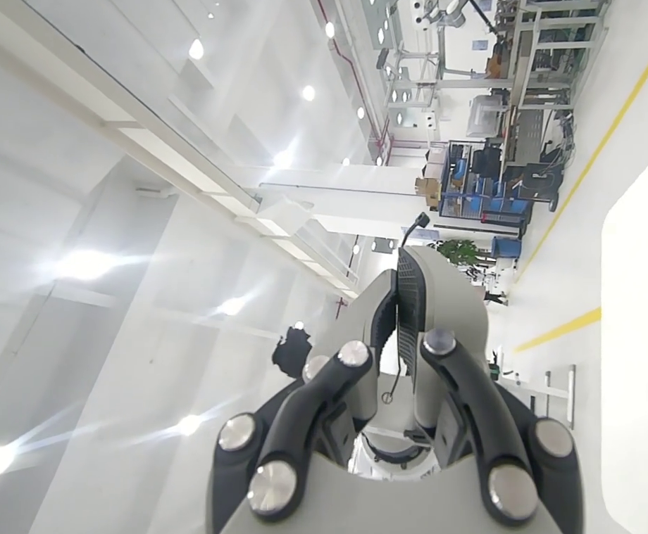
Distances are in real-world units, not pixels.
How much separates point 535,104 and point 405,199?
8.133ft

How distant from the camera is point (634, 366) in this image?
1.334ft

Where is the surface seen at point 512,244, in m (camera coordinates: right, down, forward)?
(3.215, -0.385, 4.752)

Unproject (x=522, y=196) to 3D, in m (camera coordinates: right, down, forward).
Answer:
(2.520, -0.901, 3.509)

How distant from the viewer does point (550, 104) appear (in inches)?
123.20

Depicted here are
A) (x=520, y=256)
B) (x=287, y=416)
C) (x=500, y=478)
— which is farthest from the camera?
(x=520, y=256)

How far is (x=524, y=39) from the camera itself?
299.3 centimetres

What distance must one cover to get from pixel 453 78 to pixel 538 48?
1.229 metres

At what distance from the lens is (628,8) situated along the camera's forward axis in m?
1.986

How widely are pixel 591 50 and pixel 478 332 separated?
4264 mm

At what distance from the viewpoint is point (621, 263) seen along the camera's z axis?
490 mm

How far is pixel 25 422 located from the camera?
395.9 cm

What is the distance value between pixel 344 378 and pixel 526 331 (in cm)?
455.8

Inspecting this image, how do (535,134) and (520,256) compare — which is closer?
(535,134)

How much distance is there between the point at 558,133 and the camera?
3.260m

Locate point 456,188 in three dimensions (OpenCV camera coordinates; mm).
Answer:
(2163, -1284, 4739)

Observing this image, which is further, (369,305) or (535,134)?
(535,134)

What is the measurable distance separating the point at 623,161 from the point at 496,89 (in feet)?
8.175

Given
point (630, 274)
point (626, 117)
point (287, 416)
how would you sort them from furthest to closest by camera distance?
point (626, 117), point (630, 274), point (287, 416)

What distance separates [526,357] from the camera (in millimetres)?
3490

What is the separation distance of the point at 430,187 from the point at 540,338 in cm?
289.2

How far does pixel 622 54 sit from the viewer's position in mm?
2010

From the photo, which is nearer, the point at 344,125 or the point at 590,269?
the point at 590,269
